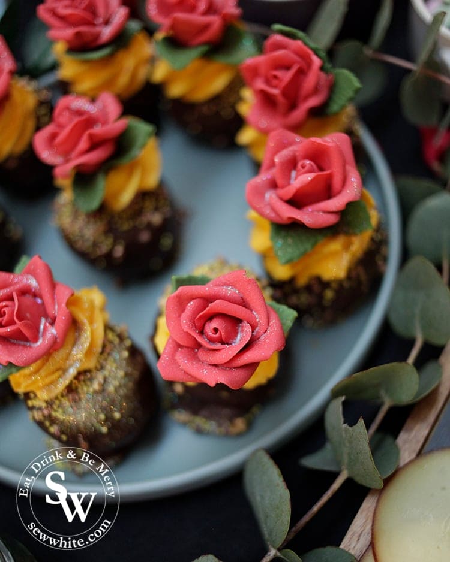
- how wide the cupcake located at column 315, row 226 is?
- 0.049 m.
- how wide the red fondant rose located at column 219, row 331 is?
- 0.043 m.
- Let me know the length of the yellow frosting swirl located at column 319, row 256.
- 0.043 m.
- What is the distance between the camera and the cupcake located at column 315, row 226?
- 0.359 m.
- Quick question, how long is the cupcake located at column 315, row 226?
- 0.072 m.
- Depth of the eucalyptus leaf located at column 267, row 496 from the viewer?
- 0.347 m.
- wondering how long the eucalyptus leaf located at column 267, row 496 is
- 0.035 m.
